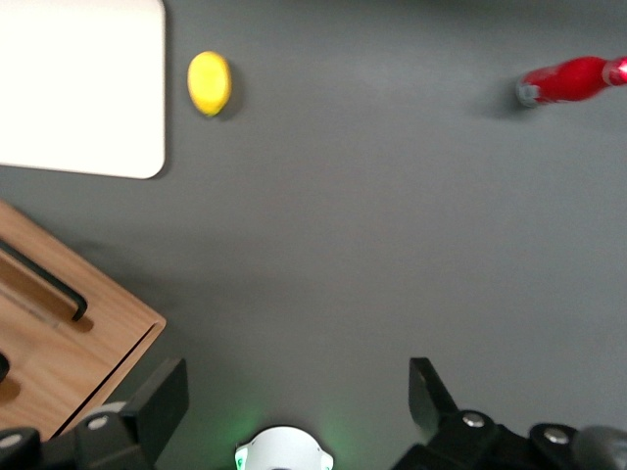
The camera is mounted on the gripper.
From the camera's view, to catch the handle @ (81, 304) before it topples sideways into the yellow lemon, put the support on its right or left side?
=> Right
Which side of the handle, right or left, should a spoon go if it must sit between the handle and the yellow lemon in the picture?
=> Right
